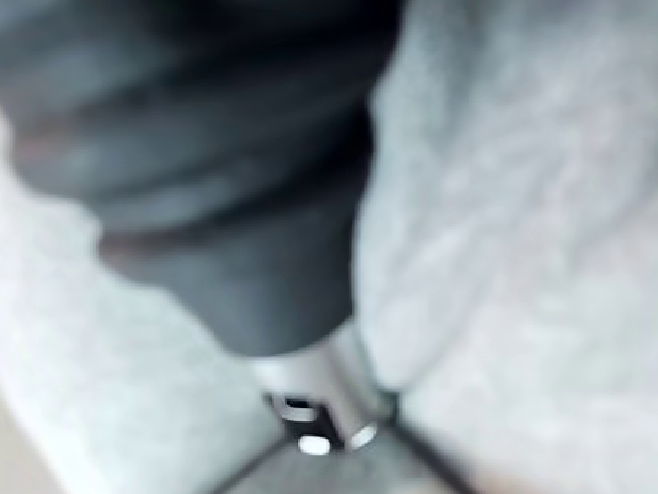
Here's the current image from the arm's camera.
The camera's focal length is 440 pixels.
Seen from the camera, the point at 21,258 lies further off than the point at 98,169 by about 2.9 cm.
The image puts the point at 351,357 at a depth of 7.6 cm.
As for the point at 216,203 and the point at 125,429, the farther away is the point at 125,429.
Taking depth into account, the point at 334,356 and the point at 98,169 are 4.4 cm apart.
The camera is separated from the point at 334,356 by 7.5 cm.
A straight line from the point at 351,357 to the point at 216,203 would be 3.7 cm long.
